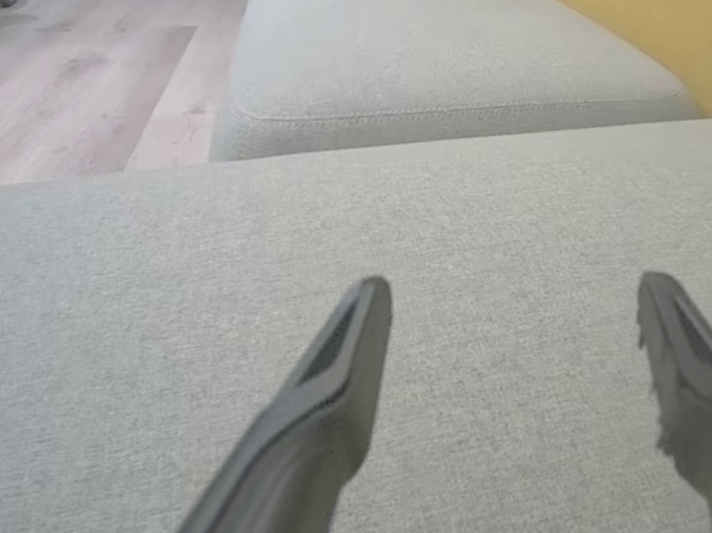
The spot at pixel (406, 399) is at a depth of 10 inches.
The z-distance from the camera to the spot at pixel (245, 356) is 11 inches.
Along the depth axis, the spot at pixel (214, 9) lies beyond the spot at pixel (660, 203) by 84 inches.
